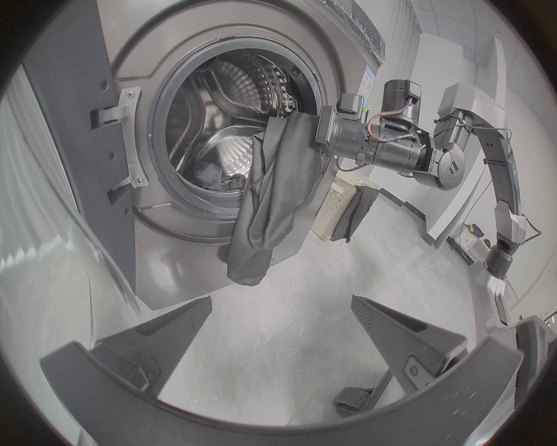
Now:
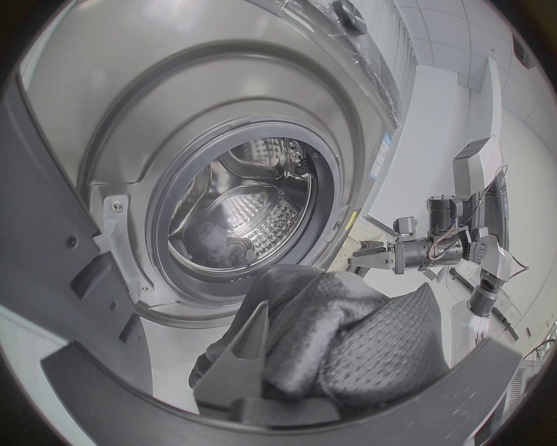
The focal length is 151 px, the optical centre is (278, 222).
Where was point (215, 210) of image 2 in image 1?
[211, 151]
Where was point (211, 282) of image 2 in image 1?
[204, 199]
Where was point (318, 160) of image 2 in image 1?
[299, 78]
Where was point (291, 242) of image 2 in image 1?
hidden
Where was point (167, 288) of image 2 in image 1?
[161, 185]
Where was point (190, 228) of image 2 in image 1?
[187, 168]
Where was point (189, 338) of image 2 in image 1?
[182, 259]
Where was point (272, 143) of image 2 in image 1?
[262, 84]
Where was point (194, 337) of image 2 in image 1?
[188, 258]
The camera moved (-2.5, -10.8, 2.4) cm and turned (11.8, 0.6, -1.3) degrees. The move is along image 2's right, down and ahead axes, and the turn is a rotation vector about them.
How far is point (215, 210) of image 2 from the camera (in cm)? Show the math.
In image 1: (211, 151)
Lens distortion: too large to triangulate
Estimated depth ≈ 46.3 cm
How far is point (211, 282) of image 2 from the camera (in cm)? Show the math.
In image 1: (204, 199)
Lens distortion: too large to triangulate
Estimated depth ≈ 26.9 cm
